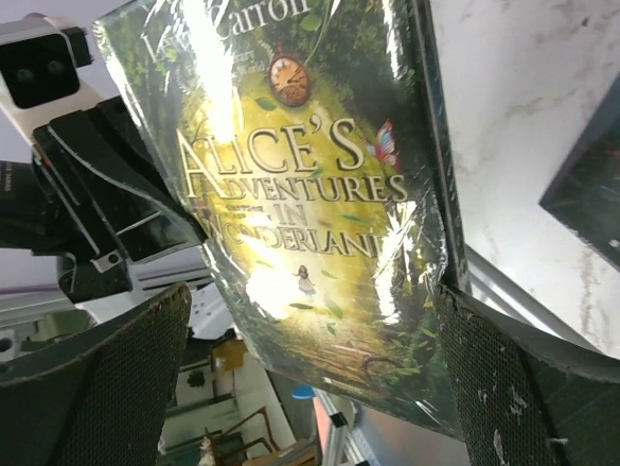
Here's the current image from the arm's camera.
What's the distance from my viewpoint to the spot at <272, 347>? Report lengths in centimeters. 23.0 centimeters.
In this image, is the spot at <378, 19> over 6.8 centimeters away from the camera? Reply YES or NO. YES.
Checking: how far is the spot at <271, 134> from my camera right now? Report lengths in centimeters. 15.0 centimeters.
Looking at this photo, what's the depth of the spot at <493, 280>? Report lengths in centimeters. 42.1 centimeters.
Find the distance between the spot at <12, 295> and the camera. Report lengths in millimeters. 735 millimeters.
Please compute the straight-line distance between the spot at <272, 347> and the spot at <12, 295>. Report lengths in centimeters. 71.8 centimeters.
